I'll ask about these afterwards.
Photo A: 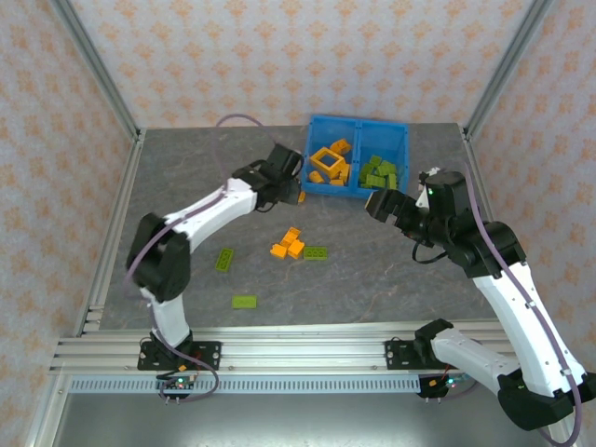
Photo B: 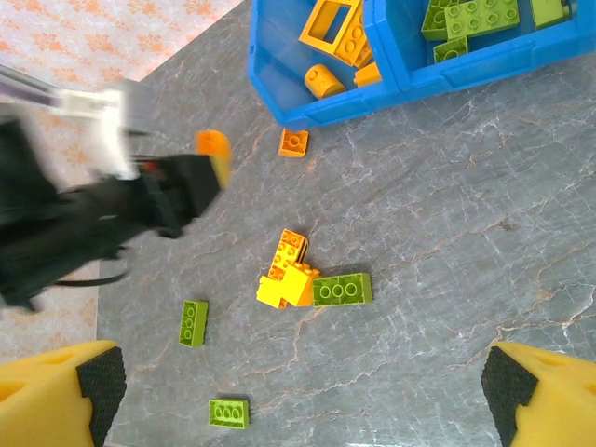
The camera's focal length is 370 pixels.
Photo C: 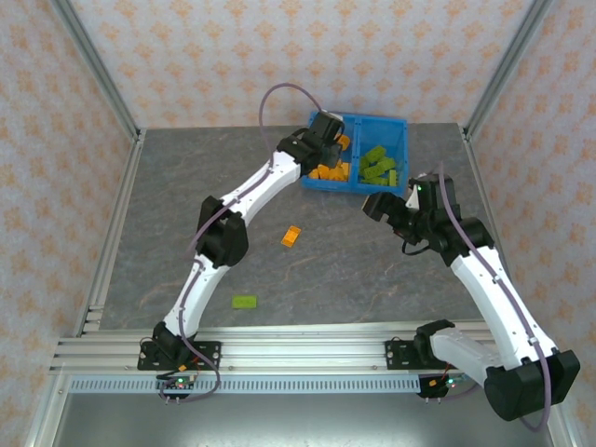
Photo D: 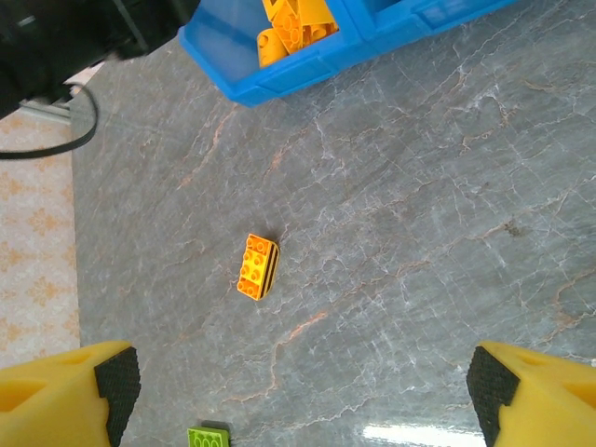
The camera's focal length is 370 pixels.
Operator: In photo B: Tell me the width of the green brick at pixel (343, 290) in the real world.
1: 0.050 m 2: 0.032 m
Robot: 2
